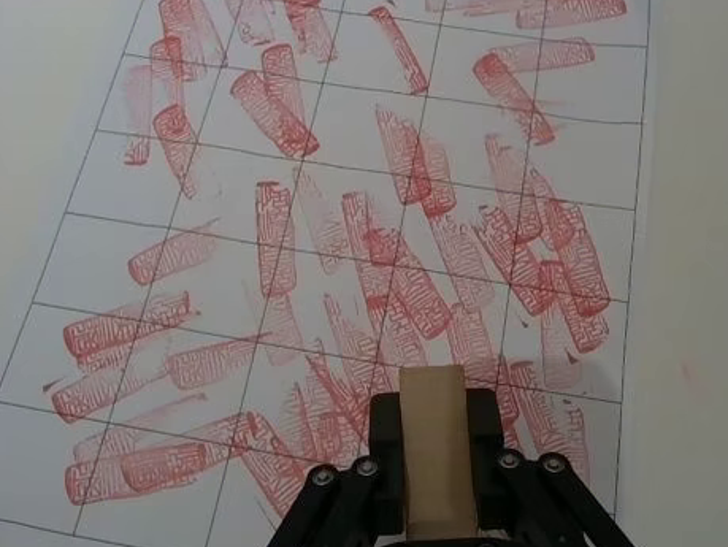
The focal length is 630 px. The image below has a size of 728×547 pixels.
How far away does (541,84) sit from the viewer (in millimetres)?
224

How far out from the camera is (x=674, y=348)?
0.197 m

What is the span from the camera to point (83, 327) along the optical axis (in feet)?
0.707

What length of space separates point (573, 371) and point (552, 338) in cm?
1.2

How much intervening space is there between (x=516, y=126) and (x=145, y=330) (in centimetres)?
14.6

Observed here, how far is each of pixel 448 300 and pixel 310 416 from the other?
0.058 m

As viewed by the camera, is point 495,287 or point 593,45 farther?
point 593,45

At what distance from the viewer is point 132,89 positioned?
0.237 metres

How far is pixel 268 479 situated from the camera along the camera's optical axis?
19.7 centimetres

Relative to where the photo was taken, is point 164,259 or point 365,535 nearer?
point 365,535

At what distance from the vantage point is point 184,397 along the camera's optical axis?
0.677 ft

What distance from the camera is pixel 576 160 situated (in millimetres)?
216

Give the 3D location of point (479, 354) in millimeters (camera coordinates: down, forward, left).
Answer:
(26, 201, -38)

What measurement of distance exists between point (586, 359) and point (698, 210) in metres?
0.068

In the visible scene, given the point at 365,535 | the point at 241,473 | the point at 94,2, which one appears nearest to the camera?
the point at 365,535

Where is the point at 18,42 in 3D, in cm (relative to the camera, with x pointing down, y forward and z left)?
(-8.9, 24.6, 13.2)

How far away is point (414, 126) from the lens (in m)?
0.224

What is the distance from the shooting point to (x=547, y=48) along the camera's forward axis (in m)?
0.228

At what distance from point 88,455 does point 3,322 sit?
0.055 m

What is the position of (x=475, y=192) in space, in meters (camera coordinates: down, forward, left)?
(-0.028, 0.216, -0.039)

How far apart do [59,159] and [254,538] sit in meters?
0.148

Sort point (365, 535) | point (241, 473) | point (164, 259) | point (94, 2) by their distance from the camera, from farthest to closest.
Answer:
point (94, 2), point (164, 259), point (241, 473), point (365, 535)

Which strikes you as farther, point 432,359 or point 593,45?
point 593,45
